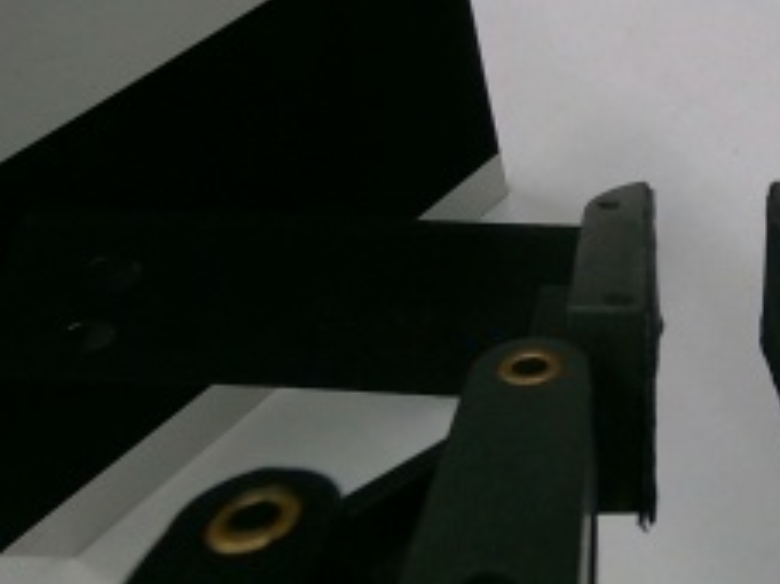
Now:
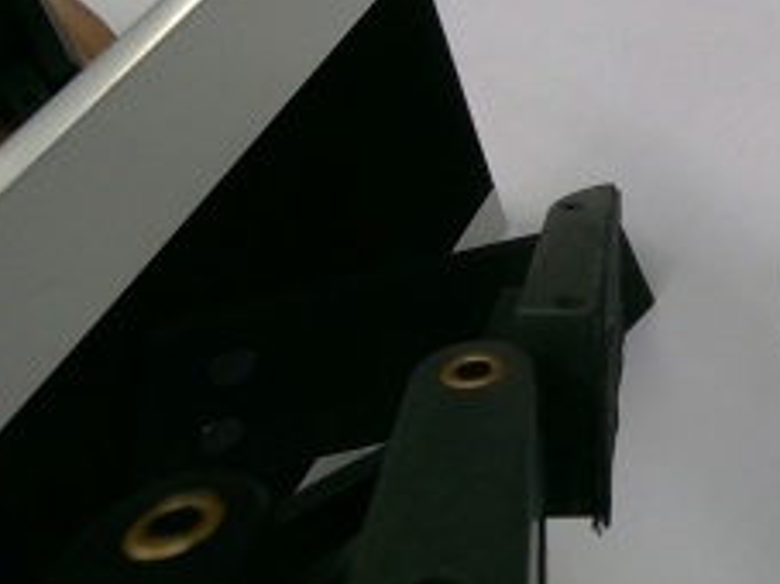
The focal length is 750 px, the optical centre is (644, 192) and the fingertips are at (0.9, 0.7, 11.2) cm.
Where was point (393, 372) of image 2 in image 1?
[347, 327]
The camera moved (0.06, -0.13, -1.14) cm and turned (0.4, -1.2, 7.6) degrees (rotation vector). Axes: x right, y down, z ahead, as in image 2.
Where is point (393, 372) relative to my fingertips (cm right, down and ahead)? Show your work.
Same point in image 1: (347, 327)
Lens distortion: small
Without the rotation = (347, 327) rotated by (-0.4, 1.2, -7.6) degrees = (385, 368)
Disparity in x = 385 - 393 = -8 px, too small to triangulate
Depth by eye ≈ 17.5 cm
Right of the camera = (x - centre x) · depth / focal length = (393 - 644) · 17.5 / 750 = -5.9 cm
Down from the camera = (y - centre y) · depth / focal length = (372 - 192) · 17.5 / 750 = 4.2 cm
Offset = (right, down, depth) - fingertips = (-5.9, 4.2, 17.5) - (0.9, 0.7, 11.2) = (-6.8, 3.5, 6.3) cm
Between the fingers? no
